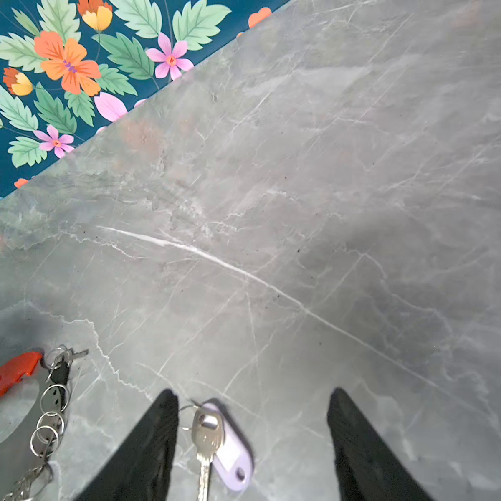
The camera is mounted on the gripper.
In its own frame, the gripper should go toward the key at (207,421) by 2.6 cm to the left and 9.0 cm down.
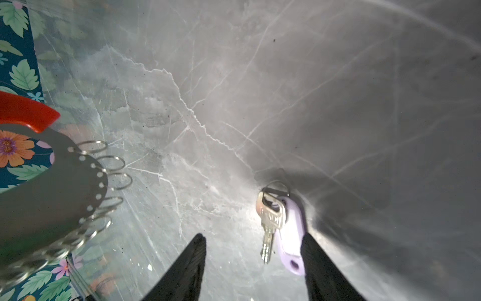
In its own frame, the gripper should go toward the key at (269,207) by 1.3 cm to the right and 0.0 cm up.
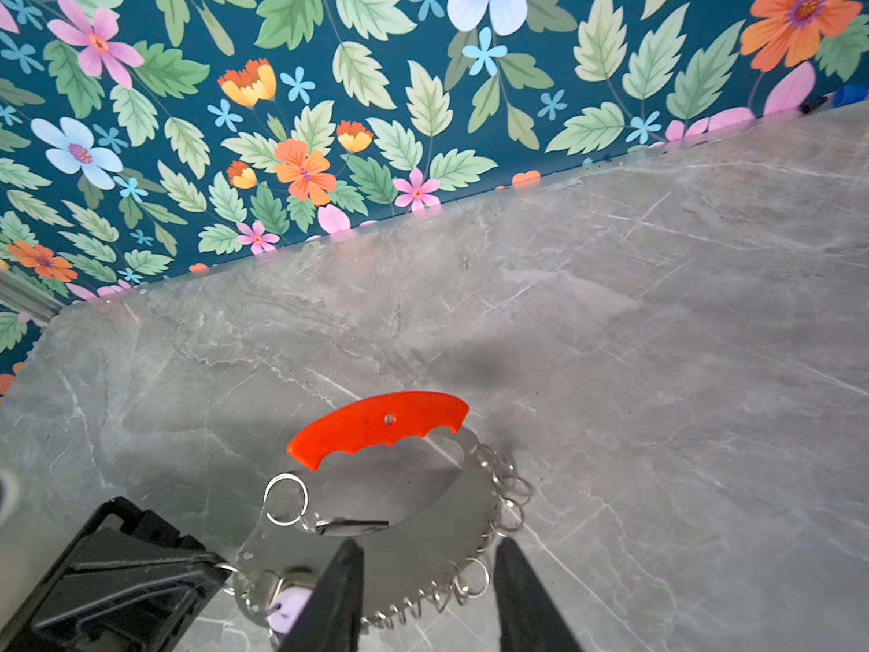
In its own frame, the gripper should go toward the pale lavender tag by 6.5 cm to the left and 10.2 cm down.
